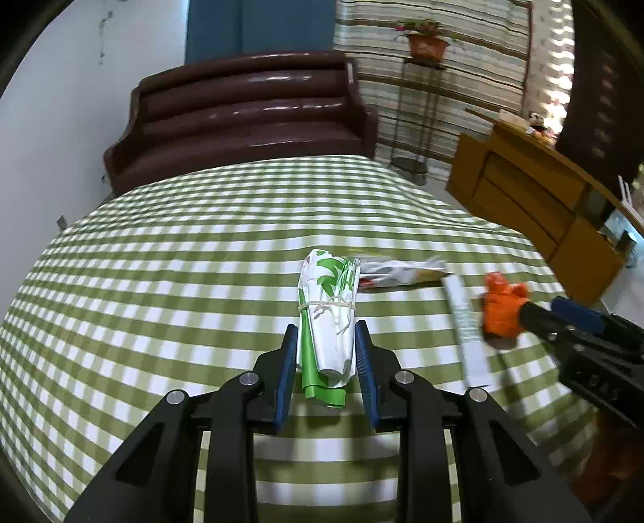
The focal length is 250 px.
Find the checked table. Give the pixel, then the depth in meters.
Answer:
(162,281), 0.190 meters

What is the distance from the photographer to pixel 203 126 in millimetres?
1397

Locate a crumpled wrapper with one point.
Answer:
(402, 271)

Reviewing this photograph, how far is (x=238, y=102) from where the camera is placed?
4.766ft

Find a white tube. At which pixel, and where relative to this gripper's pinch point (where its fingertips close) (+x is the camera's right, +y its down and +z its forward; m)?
(467, 325), offset (0.107, 0.006, 0.030)

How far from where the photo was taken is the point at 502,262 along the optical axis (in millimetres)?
222

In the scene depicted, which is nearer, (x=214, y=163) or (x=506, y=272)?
(x=506, y=272)

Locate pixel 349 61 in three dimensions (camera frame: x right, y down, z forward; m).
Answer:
(0.180, -1.623, 1.401)

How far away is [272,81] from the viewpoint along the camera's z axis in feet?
4.656

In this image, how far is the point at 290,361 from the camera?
8.9 cm

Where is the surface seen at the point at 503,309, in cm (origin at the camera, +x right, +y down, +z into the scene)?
(13.1, 2.9, 14.7)

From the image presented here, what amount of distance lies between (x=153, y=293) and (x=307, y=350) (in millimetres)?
162

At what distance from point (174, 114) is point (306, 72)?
106.5cm

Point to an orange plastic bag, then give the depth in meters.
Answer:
(501, 309), 0.149 meters

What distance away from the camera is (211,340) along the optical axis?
0.511 ft

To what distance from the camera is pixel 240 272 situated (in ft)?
0.668

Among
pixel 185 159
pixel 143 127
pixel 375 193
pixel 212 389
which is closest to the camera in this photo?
pixel 212 389

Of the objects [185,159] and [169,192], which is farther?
[185,159]

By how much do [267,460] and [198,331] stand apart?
102 millimetres

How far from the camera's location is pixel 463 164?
136.2 centimetres

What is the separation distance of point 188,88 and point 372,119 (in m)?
1.401
